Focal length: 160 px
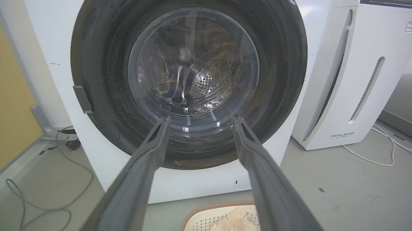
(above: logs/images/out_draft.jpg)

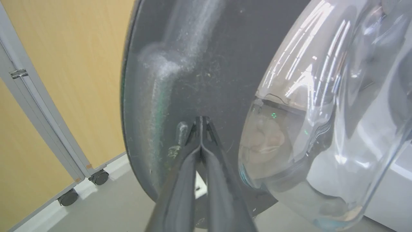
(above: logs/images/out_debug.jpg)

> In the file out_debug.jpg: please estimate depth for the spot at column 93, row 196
Somewhere near 65.8 cm.
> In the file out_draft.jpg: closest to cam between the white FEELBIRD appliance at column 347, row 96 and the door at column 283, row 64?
The door is in front.
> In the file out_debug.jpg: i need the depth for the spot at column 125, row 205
61.1 cm or so.
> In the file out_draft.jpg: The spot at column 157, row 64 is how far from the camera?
Somewhere near 37.3 cm.
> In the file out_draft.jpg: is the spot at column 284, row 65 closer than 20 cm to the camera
no
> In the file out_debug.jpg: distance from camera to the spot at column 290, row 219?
The depth is 51.9 cm.
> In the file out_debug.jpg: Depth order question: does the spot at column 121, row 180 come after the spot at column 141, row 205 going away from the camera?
yes
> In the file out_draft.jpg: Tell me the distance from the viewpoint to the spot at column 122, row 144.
Maybe 39.0 cm.
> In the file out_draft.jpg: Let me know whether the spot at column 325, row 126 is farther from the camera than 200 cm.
no
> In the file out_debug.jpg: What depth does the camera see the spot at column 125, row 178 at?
Its depth is about 72.4 cm.
